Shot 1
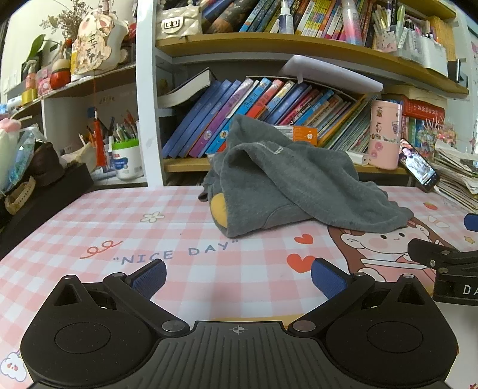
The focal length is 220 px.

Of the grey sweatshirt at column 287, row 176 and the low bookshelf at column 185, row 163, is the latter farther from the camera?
Yes
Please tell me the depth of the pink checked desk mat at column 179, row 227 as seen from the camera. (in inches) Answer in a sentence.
That's 12.1 inches.
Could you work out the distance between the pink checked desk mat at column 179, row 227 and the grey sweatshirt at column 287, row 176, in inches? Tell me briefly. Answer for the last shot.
Around 6.6 inches.
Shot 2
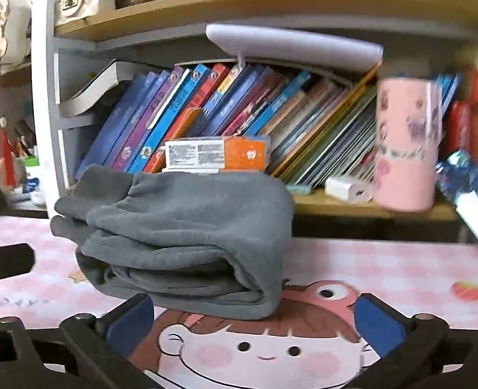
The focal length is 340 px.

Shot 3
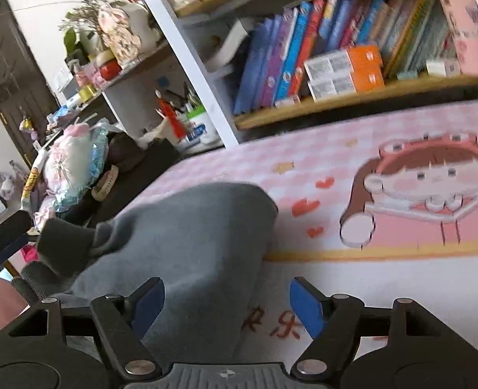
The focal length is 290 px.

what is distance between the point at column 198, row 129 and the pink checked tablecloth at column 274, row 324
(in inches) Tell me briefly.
24.6 inches or so.
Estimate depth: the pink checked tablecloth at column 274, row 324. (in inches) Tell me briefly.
Around 8.0 inches.
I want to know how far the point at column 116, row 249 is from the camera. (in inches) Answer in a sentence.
It's 9.7 inches away.
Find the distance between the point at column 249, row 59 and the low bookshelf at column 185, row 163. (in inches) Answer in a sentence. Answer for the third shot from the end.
I'd say 12.3 inches.
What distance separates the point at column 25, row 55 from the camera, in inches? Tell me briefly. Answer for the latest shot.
Close to 50.1 inches.
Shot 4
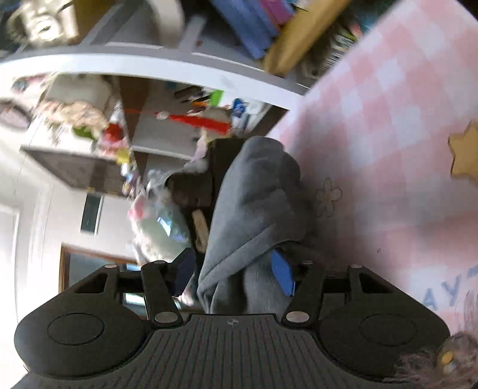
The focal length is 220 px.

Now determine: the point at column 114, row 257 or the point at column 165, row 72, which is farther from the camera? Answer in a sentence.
The point at column 114, row 257 is further.
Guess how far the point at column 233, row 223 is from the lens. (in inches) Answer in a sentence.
I'd estimate 6.2 inches.
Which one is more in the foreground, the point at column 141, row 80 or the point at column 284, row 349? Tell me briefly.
The point at column 284, row 349, I think.
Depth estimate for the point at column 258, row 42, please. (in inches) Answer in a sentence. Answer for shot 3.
The point at column 258, row 42 sits about 22.8 inches away.
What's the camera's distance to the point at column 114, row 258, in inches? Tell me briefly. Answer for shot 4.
About 90.0 inches.
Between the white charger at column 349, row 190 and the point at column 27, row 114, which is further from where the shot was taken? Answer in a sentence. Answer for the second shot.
That would be the point at column 27, row 114.
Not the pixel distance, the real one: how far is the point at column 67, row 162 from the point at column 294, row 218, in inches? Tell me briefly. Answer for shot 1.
Looks like 23.3 inches.
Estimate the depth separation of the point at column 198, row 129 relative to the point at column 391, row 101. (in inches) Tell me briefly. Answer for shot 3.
Around 10.8 inches, I think.
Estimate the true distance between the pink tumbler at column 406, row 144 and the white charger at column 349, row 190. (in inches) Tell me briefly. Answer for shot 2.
About 3.8 inches apart.
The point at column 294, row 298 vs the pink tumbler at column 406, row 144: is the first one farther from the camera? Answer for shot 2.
No
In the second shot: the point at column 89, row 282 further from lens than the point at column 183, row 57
No
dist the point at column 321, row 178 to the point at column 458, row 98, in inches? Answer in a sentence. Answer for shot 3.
I'd say 13.0 inches.
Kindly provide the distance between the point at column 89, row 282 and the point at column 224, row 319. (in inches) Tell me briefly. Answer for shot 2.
Just about 6.3 inches.
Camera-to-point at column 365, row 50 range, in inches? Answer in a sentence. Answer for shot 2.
That's 13.9 inches.
